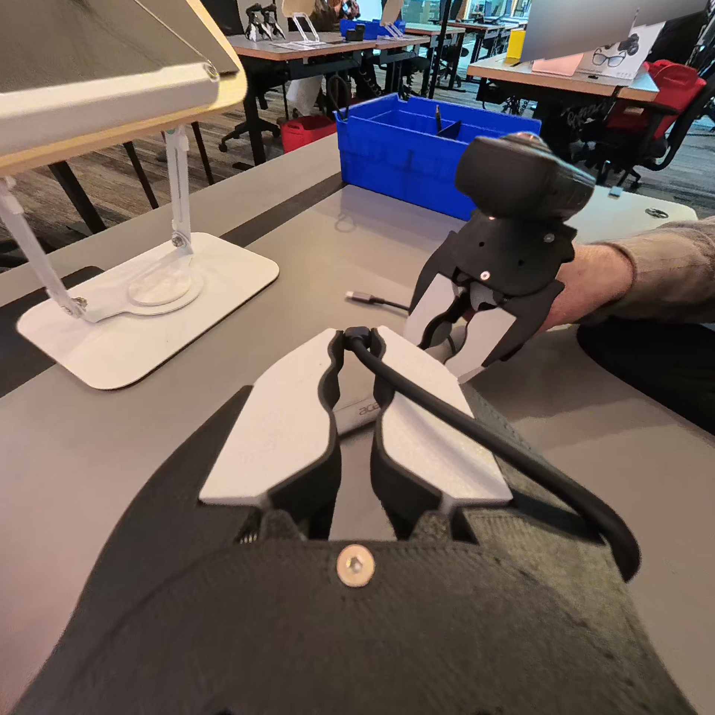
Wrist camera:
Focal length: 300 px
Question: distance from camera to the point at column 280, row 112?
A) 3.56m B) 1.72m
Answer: A

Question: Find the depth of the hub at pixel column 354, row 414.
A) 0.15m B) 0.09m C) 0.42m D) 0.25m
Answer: D

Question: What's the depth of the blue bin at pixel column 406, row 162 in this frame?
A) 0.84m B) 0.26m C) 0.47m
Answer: C

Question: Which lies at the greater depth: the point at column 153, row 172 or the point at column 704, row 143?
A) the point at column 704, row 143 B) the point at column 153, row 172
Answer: A

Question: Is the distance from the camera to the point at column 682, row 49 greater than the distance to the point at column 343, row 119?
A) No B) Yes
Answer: B

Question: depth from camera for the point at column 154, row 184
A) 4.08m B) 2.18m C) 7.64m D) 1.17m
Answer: B

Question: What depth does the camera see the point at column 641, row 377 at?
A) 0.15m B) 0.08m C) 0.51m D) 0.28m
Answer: D

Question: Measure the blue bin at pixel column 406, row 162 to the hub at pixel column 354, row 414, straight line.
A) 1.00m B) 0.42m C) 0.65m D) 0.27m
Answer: B

